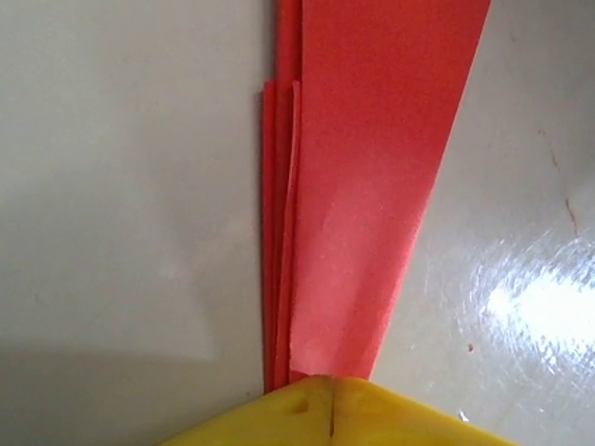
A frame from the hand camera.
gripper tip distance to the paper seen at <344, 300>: 18 mm
